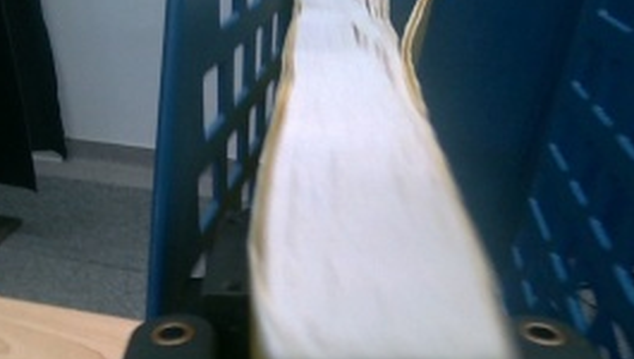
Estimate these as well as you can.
* **pixel <15, 223> camera depth:** 4.7 ft
* **closer to viewer pixel <20, 218> vs pixel <101, 173>:** pixel <20, 218>
* **camera-to-pixel <72, 326> distance:** 1.0 ft
* **depth reading for pixel <116, 252>:** 4.5 ft
* **pixel <120, 262> distance to camera:** 4.4 ft
* **Euclidean distance pixel <116, 252> to pixel <238, 312>:** 4.7 ft
* **Euclidean distance pixel <101, 173> to pixel <20, 218>:** 1.1 ft
